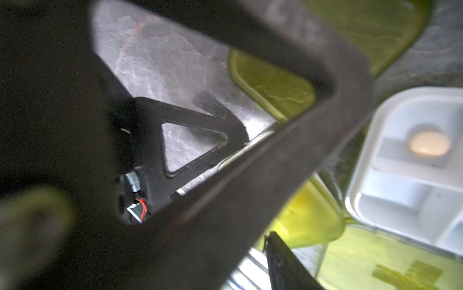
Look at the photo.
What planar move lines the claw up with the white four-cell tray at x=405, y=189, no forward motion?
1. right by 8.7 cm, down by 3.6 cm 2. left by 8.7 cm, up by 3.6 cm 3. right by 8.7 cm, up by 3.6 cm 4. left by 8.7 cm, down by 3.6 cm
3. right by 8.7 cm, up by 3.6 cm
